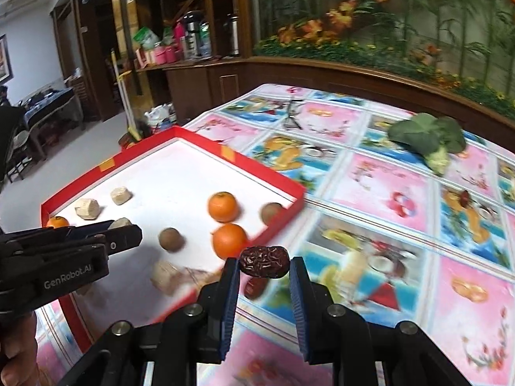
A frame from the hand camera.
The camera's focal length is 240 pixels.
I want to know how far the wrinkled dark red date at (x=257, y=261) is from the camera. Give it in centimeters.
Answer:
That's 11.3 cm.
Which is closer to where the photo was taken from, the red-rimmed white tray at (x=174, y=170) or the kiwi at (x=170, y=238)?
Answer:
Looks like the kiwi.
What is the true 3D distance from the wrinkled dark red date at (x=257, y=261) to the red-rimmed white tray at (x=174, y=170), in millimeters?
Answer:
Roughly 242 mm.
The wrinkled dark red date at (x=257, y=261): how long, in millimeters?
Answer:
About 24 mm, I think.
